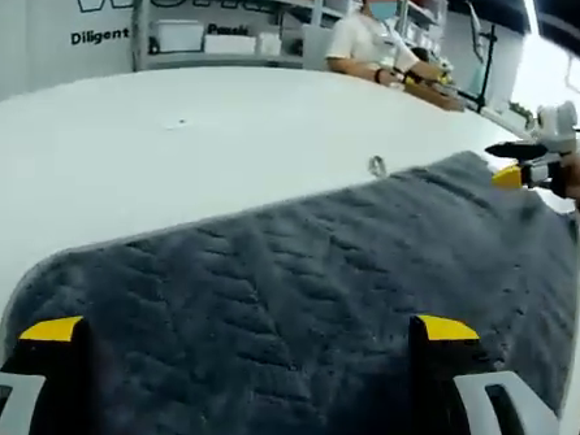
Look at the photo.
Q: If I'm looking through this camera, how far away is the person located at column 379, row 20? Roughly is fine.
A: 120 centimeters
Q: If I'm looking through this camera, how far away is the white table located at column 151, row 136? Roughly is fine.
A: 31 centimeters
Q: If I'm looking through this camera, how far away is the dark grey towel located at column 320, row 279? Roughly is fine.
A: 16 centimeters
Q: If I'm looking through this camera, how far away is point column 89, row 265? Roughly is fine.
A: 13 centimeters
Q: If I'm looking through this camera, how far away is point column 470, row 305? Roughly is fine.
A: 16 centimeters
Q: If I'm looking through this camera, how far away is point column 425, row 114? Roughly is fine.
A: 76 centimeters
